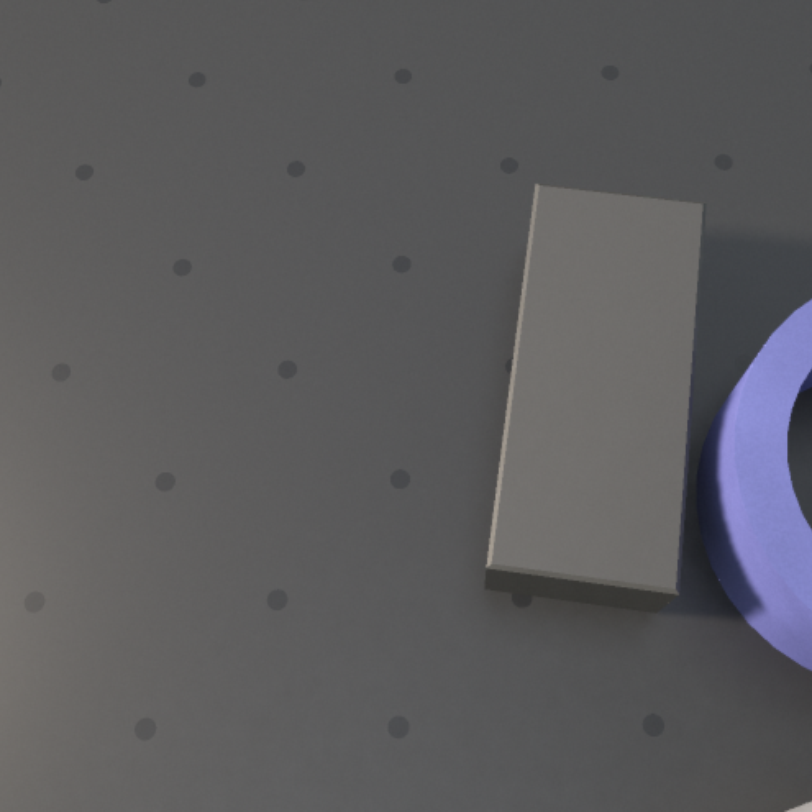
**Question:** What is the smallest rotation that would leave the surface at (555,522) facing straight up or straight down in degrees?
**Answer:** approximately 0°

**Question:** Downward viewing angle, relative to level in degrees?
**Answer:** approximately 72°

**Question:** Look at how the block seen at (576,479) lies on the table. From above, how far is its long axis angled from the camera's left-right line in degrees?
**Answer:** approximately 81°

